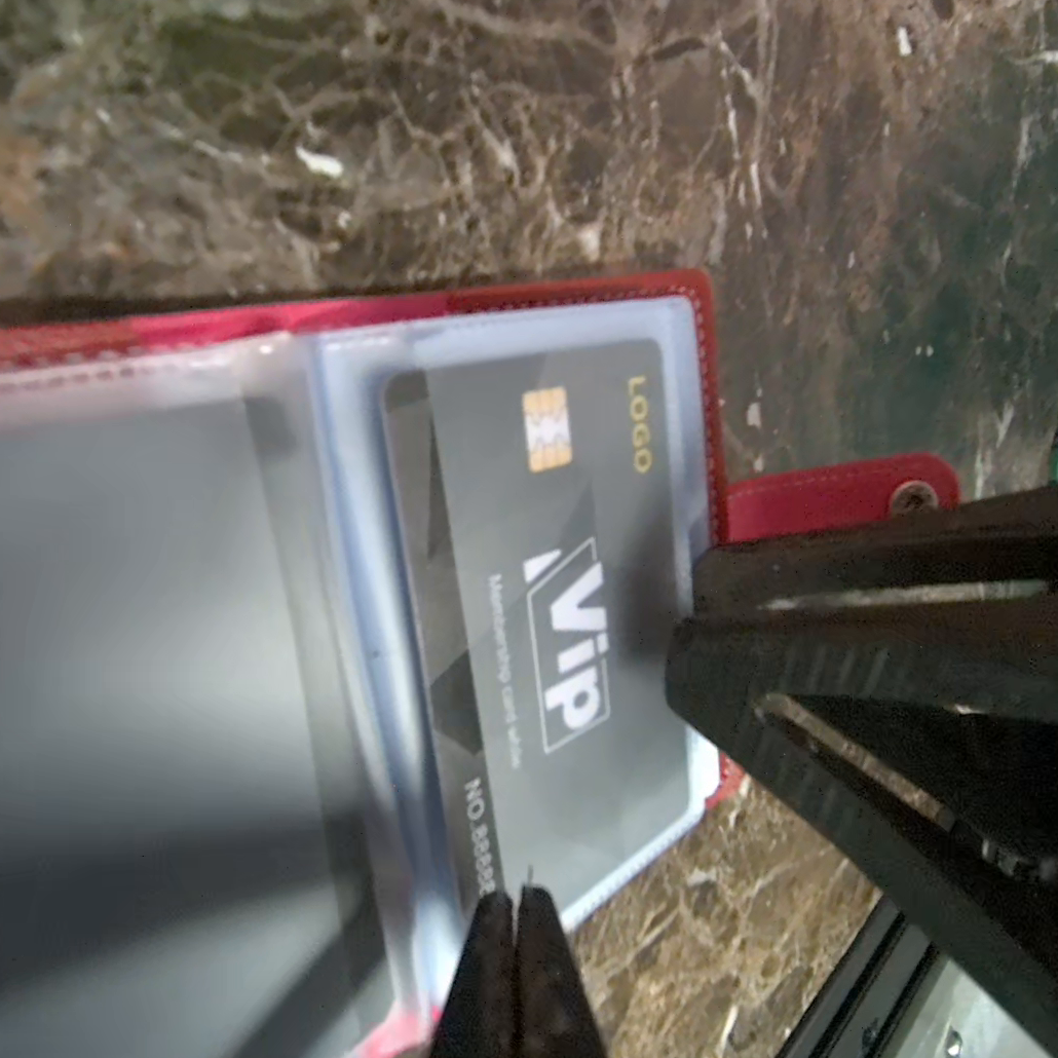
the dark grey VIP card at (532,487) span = 8 cm
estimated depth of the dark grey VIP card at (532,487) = 11 cm
